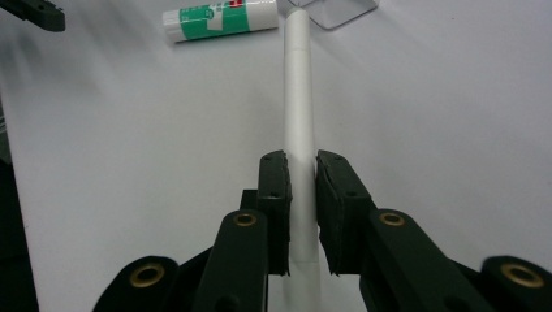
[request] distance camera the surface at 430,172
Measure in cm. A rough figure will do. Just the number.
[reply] 17
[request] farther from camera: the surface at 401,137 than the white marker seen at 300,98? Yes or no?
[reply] yes
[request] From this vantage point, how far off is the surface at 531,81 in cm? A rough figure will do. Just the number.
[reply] 19
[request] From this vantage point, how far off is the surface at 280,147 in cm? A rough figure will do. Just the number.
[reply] 19
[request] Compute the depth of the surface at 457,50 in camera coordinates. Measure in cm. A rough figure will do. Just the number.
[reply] 21
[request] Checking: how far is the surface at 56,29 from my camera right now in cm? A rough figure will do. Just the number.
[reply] 19
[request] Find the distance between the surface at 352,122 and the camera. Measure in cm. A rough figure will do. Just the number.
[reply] 19
